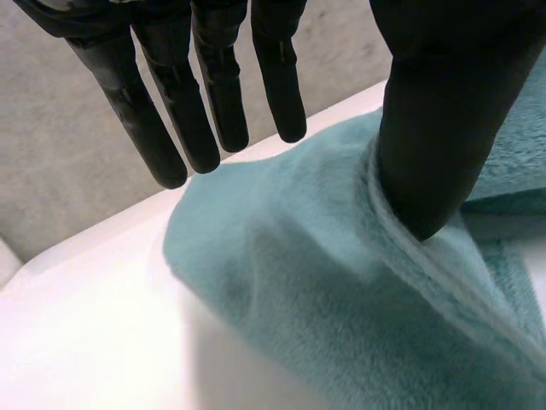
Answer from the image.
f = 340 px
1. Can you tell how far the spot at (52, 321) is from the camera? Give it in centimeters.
approximately 33.0 cm
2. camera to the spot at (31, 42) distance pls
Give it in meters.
approximately 0.519 m
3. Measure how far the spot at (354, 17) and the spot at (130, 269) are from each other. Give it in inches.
approximately 24.5 in
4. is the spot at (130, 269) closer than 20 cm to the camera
no
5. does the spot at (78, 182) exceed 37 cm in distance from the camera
yes
